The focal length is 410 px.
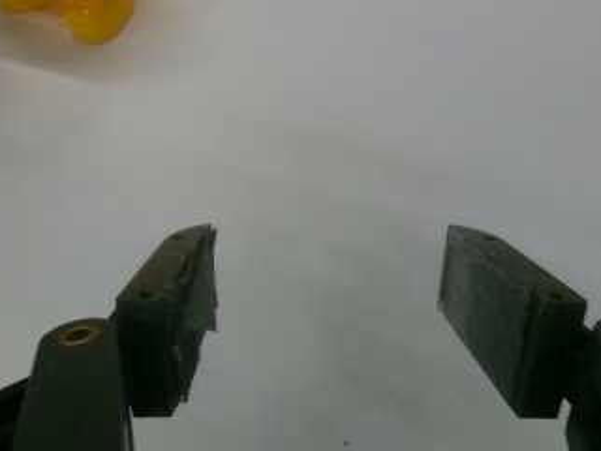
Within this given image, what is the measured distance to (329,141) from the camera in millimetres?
188

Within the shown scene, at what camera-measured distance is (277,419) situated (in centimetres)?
13.9

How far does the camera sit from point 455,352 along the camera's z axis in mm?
147

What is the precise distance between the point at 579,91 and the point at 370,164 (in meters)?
0.110

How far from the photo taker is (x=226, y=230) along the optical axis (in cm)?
17.0

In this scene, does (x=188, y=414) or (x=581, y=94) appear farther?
(x=581, y=94)

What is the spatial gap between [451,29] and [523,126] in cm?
6.9

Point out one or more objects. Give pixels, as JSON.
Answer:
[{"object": "orange dish", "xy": [81, 17]}]

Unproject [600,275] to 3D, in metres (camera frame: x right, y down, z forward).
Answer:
(0.114, 0.019, 0.158)

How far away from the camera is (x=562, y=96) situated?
196 mm

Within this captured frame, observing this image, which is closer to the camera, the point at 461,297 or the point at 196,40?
the point at 461,297

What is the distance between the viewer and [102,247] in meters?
0.168

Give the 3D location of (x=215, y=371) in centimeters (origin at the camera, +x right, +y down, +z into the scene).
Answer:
(-3.1, 5.2, 14.6)

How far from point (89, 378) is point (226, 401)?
9.5 centimetres

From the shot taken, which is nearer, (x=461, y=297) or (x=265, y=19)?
(x=461, y=297)

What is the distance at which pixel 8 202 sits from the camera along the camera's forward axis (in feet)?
0.584

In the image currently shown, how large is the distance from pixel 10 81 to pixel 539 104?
0.267 meters

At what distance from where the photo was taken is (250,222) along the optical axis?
171 mm
